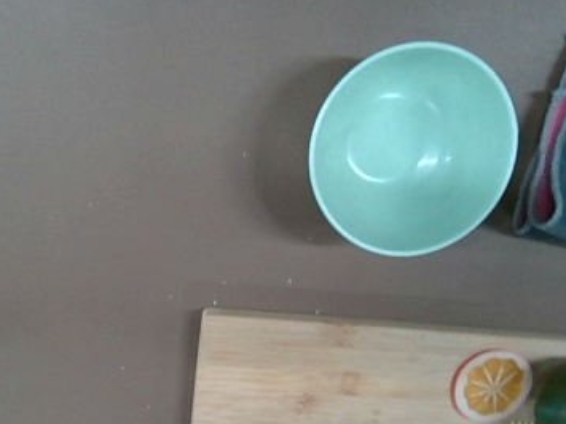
the green bowl distance from lens ... 15.1 in.
the green bowl - width ... 4.6 in.
object width the slice at <493, 381> ... 2.2 in.
